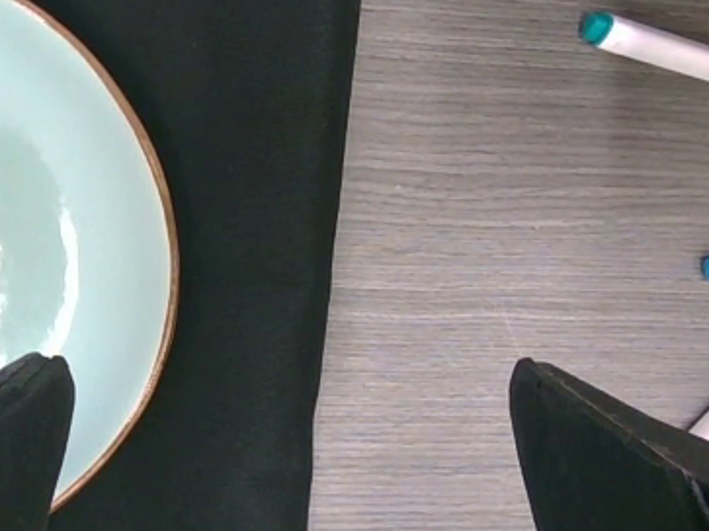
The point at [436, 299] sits 30 centimetres from the camera.
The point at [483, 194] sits 30 centimetres from the camera.
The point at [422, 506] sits 30 centimetres from the camera.
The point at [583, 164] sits 31 centimetres from the camera.
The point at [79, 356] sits 26 centimetres from the camera.
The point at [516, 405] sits 15 centimetres from the camera.
